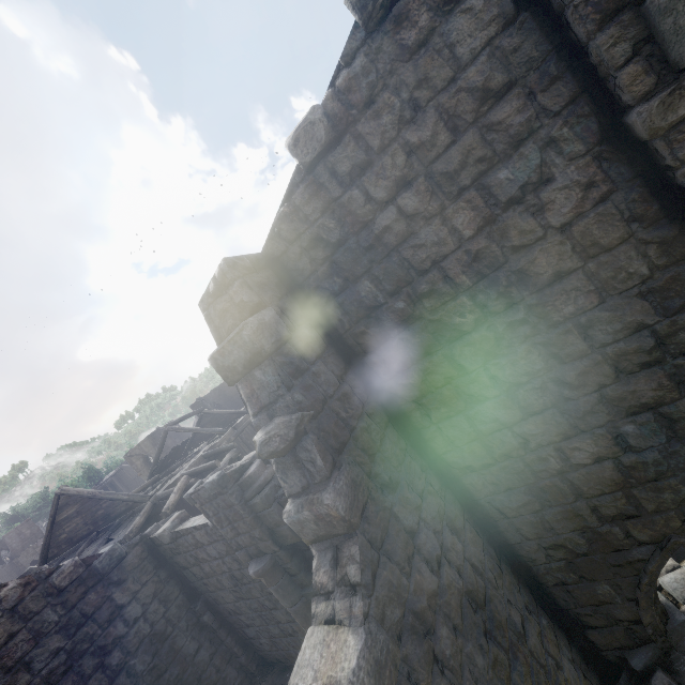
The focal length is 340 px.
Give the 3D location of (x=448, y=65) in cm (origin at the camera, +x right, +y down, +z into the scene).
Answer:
(108, -281, 347)

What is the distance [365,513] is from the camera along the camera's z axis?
147 inches

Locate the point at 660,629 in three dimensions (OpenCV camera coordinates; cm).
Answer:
(467, 421, 502)

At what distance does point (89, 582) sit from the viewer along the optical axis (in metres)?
8.66

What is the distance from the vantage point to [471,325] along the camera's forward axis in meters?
4.36

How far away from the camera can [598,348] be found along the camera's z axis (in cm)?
395

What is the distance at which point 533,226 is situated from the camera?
3.73m

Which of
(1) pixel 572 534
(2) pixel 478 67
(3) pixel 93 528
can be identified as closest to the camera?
(2) pixel 478 67

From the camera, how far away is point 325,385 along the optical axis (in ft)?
14.6

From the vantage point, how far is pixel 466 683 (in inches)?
137

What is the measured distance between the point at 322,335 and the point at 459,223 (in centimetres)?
234

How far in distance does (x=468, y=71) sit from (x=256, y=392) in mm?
4099

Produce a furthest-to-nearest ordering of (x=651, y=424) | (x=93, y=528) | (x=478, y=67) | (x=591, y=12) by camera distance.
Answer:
(x=93, y=528) → (x=651, y=424) → (x=478, y=67) → (x=591, y=12)

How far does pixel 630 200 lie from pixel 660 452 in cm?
300

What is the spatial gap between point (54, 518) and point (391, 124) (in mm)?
25526

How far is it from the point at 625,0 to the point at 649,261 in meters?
2.22

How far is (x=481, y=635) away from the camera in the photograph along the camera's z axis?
404 cm

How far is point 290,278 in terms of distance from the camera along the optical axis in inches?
197

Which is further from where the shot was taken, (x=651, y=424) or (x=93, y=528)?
(x=93, y=528)

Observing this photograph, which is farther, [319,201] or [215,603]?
[215,603]

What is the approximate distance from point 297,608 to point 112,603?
523 cm

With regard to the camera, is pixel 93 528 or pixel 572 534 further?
pixel 93 528

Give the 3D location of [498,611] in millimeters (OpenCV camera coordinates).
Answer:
(2064, 3567, 4539)
